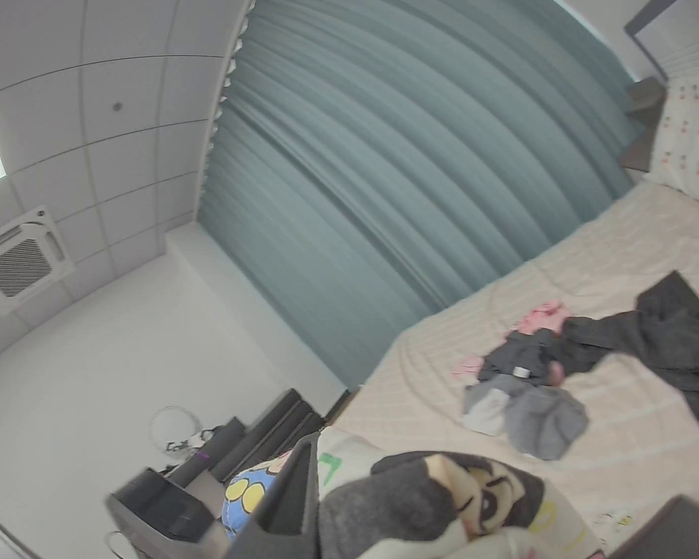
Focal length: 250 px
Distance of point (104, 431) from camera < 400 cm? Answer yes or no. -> Yes.
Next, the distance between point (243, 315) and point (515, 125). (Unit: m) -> 2.779 m.
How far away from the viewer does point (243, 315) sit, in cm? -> 261.7 cm.
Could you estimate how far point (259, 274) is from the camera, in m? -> 2.711 m.
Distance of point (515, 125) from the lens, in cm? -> 106.6 cm.
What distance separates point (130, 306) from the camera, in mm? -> 2295 mm.
